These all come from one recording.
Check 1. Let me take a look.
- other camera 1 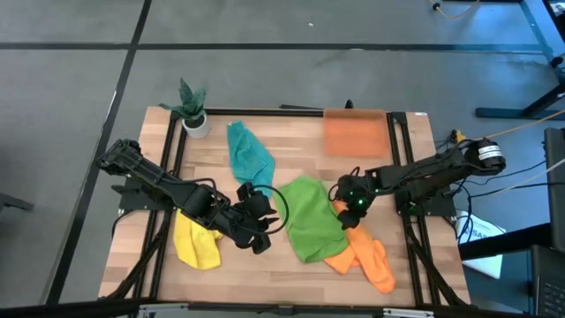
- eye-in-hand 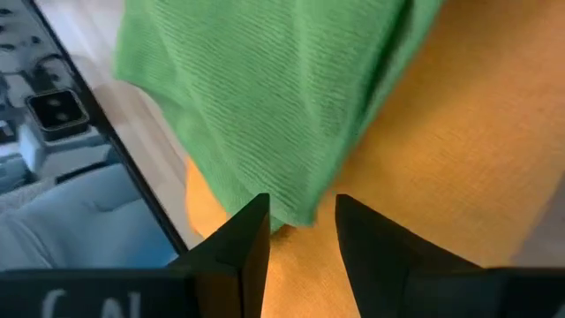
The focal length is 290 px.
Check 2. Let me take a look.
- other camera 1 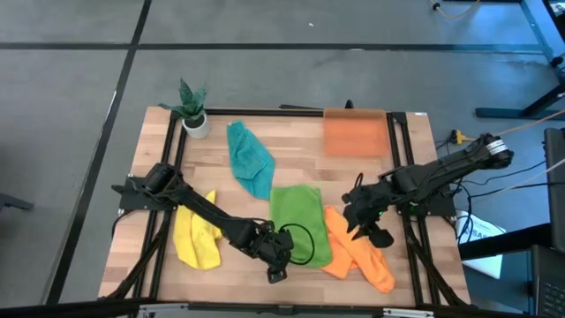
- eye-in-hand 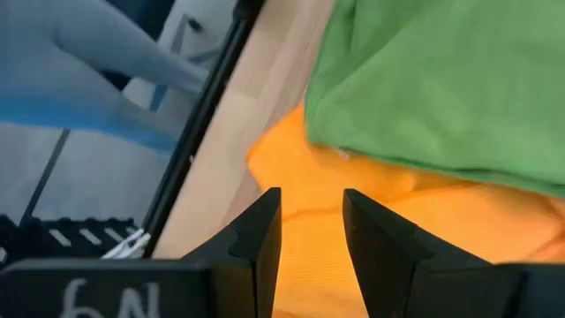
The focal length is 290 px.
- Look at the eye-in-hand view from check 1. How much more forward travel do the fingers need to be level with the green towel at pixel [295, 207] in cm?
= 1.1
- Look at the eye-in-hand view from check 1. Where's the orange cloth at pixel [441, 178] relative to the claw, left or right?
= right
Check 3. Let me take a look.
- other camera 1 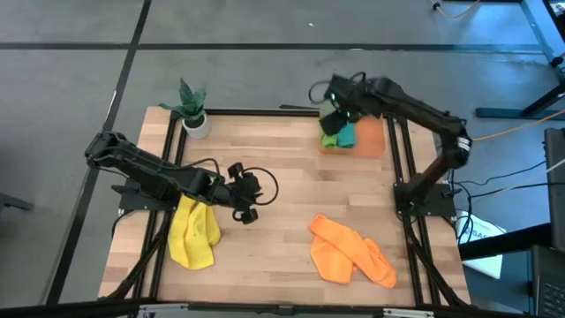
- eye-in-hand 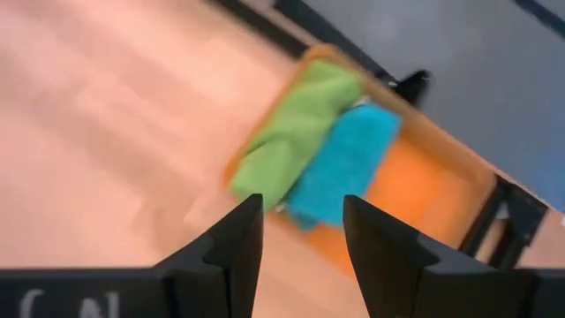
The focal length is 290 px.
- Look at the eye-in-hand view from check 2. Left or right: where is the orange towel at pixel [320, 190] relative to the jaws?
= right
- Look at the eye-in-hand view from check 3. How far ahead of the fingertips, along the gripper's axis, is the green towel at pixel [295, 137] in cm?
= 19.8
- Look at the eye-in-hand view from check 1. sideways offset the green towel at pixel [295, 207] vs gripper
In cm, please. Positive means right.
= -0.5
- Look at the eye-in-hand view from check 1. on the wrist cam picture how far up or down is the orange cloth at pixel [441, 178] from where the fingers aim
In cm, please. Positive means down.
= -2.0
